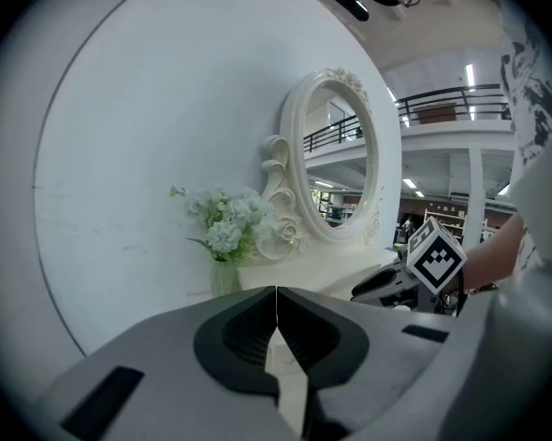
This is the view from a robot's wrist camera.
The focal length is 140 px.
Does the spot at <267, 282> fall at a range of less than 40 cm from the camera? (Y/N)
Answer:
Y
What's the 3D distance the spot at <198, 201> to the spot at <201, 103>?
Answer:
27.1 cm
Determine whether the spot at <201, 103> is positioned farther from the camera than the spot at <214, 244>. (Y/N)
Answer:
Y
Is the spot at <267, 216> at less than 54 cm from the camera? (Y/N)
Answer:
Y
